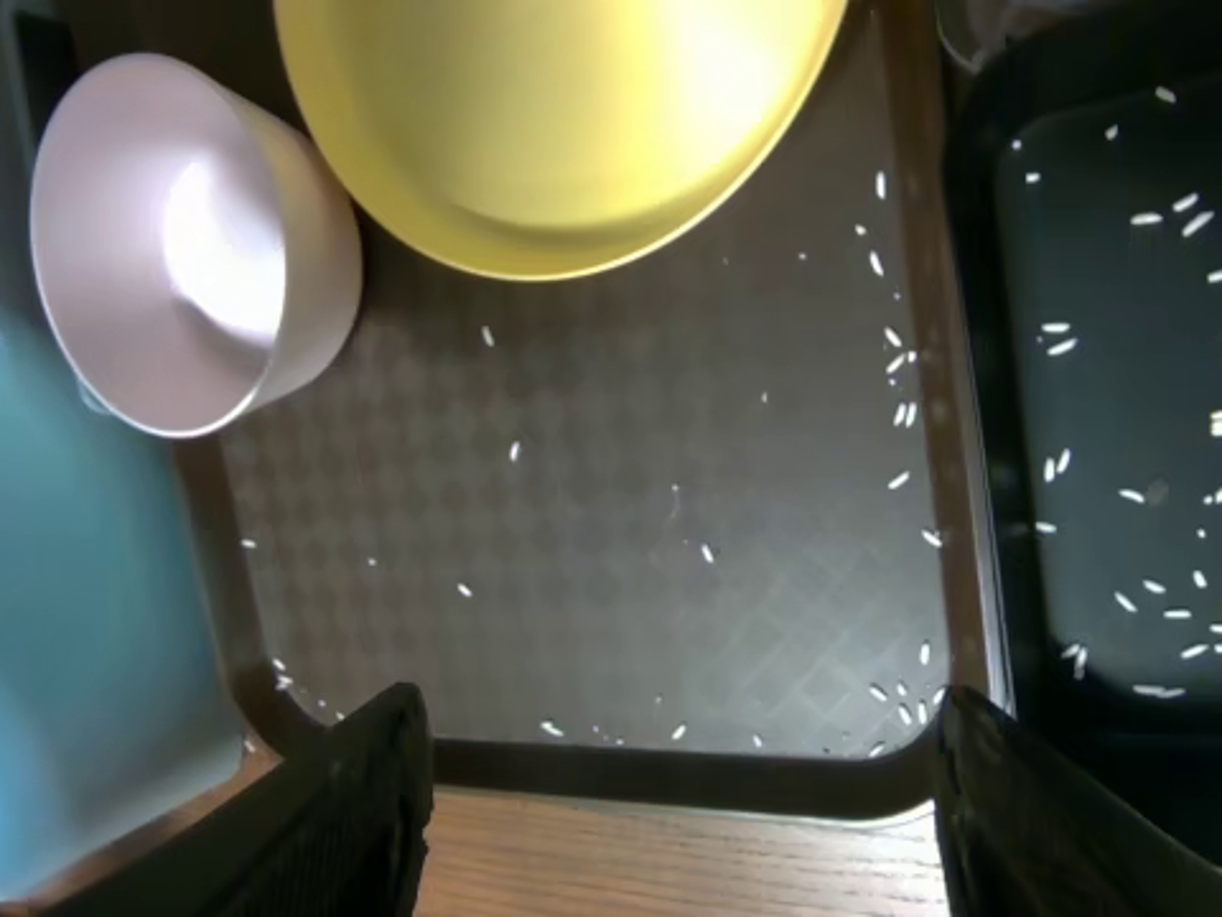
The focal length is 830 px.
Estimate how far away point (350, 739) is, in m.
0.084
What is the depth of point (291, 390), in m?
0.311
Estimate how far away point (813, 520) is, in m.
0.244
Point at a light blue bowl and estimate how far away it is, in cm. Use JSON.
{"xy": [49, 709], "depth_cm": 29.4}
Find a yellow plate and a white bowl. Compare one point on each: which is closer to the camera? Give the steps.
Yellow plate: pixel (540, 128), depth ≈ 25.3 cm
White bowl: pixel (189, 207), depth ≈ 31.0 cm
Compare the depths: 25.3 < 31.0
Closer: yellow plate
